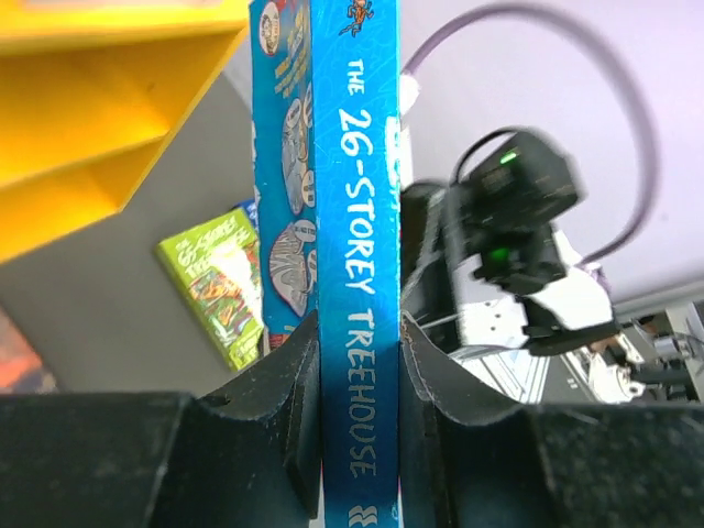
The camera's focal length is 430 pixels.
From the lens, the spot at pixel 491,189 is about 31 centimeters away.
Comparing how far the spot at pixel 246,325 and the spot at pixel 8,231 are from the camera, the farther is the spot at pixel 246,325.
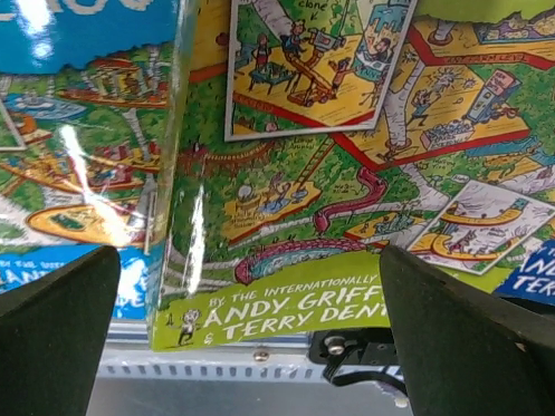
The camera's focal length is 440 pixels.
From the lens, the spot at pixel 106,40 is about 11 centimeters away.
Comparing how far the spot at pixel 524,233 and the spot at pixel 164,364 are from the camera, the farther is the spot at pixel 164,364.
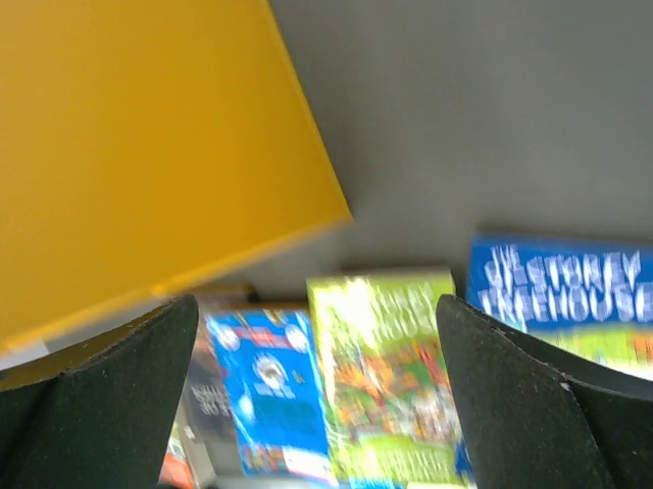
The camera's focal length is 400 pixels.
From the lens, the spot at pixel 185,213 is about 23 centimeters away.
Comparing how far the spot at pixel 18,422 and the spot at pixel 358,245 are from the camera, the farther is the spot at pixel 358,245.
